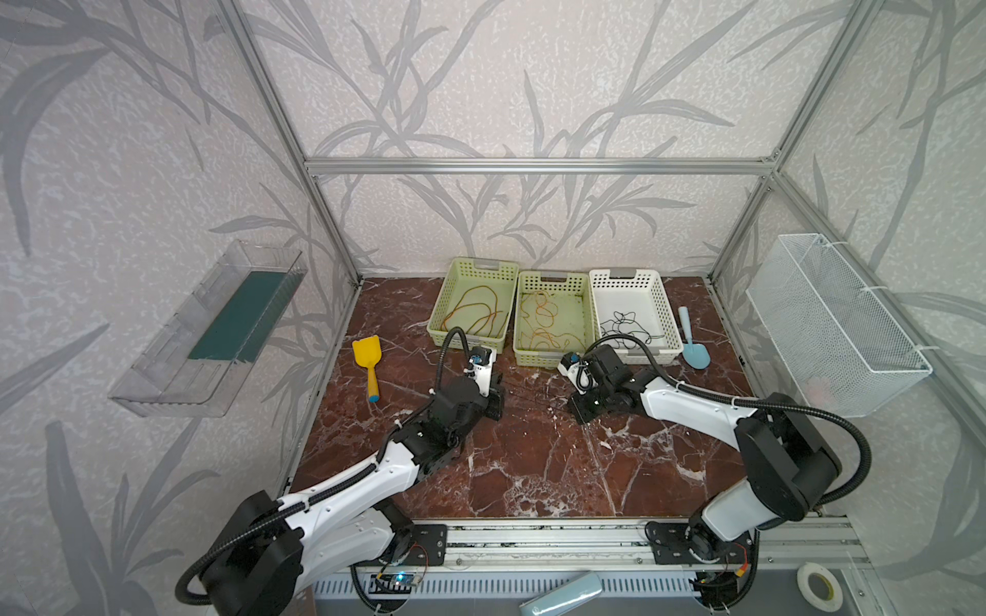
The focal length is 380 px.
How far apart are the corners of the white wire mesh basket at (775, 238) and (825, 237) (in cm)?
9.5
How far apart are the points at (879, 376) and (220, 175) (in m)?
1.208
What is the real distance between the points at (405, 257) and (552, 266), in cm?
47.9
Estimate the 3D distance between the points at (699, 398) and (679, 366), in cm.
49.8
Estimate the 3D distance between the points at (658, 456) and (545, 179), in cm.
75.1
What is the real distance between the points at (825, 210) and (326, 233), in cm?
126.6
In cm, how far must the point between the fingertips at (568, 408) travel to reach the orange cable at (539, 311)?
33.5
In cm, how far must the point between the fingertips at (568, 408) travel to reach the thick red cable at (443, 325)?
43.2
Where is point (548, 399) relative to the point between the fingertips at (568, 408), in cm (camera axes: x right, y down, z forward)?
-4.4, -0.7, 6.4
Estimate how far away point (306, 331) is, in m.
1.015
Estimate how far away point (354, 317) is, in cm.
113.7
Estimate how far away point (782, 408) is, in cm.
47.9
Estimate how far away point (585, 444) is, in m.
0.889
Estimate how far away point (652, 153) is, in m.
0.969
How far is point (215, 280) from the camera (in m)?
0.711
